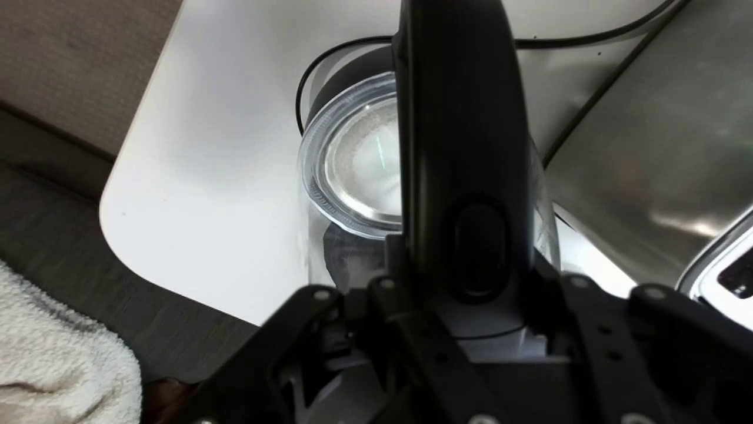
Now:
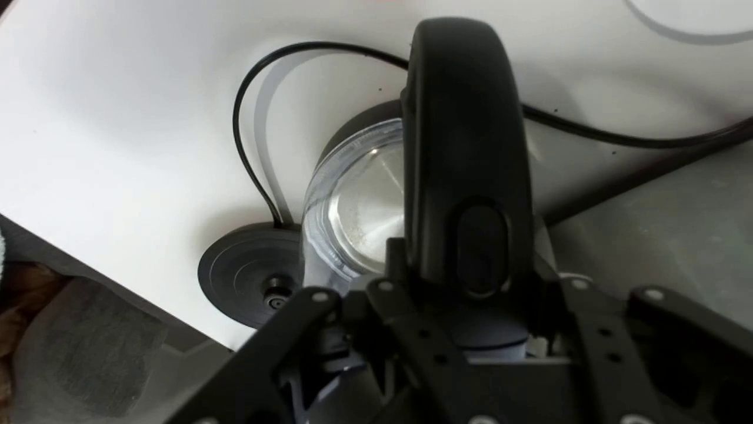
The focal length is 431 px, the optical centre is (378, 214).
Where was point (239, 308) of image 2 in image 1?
hidden
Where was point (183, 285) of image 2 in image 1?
hidden
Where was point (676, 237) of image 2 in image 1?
[675, 79]
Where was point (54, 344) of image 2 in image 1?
out of view
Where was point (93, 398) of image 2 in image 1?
out of view
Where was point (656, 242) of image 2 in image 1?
[662, 91]
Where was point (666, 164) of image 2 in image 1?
[649, 41]
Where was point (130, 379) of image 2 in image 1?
out of view
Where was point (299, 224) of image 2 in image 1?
hidden
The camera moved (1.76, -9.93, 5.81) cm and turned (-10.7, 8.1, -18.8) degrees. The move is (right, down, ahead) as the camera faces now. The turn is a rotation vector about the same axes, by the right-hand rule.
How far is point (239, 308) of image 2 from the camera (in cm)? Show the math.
Same point in image 1: hidden, so can't triangulate
Estimated depth: about 39.3 cm
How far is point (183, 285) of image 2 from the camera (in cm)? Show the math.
Same point in image 1: hidden, so can't triangulate
Estimated depth: about 41.7 cm
